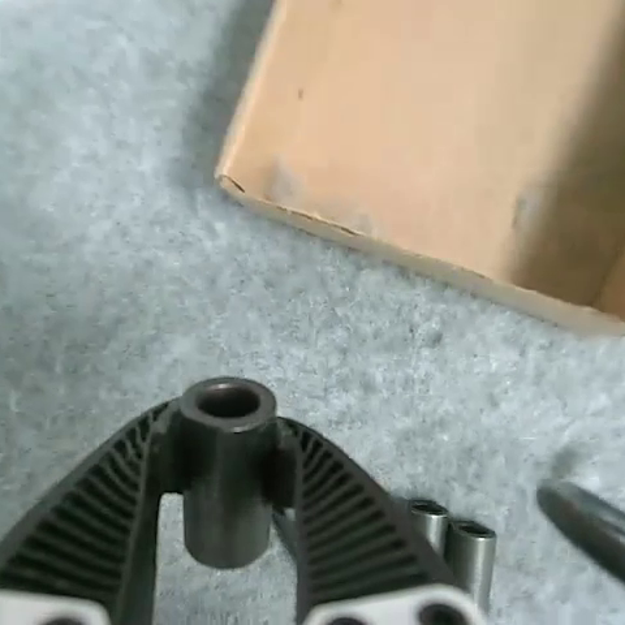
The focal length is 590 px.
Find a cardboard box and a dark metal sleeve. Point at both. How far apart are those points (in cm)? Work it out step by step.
Cardboard box: pixel (472, 142), depth ~ 23.6 cm
Dark metal sleeve: pixel (235, 543), depth ~ 12.2 cm
Offset in the image plane ~ 14.7 cm
Depth offset = 23.6 - 12.2 = 11.4 cm
Distance = sqrt(offset in the image plane**2 + depth offset**2) = sqrt(14.7**2 + 11.4**2) = 18.6 cm
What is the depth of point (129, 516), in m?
0.093
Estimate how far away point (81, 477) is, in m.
0.100
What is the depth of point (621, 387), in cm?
22.2
